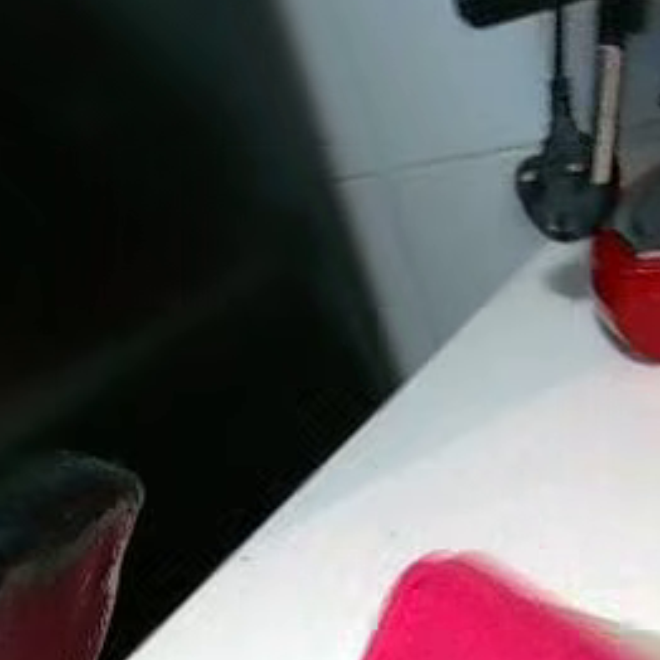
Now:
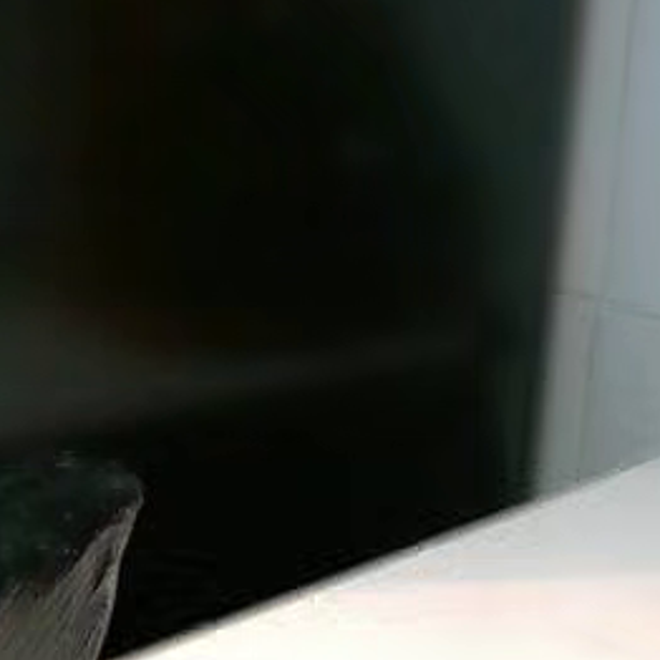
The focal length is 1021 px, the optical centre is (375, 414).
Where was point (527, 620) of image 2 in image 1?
[452, 486]
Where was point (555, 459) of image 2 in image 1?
[406, 335]
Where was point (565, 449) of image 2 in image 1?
[411, 321]
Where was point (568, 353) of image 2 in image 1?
[377, 230]
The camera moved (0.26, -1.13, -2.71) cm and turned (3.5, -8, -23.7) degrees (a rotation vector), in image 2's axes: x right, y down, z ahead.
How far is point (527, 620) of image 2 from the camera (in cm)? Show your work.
Match in image 1: (452, 486)
Lens distortion: small
With the camera's turn undone = (452, 486) rotated by (-3.5, 8, 23.7) degrees = (545, 604)
Parallax in x = 545 - 527 = 18 px
Pixels from centre = 545 - 375 = 170 px
Depth = (focal length · move right - pixels from centre · move ahead) / parallax = (1021 · 0.26 - 170 · (-2.71)) / 18 = (265.46 - (-460.7)) / 18 = 726.16 / 18 = 40.3 cm
